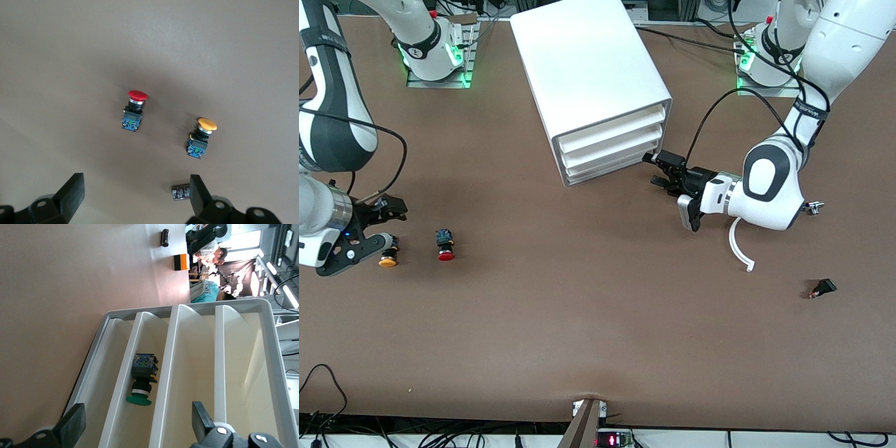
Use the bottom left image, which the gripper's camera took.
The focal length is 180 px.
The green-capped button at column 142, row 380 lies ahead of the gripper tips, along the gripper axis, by 0.122 m.
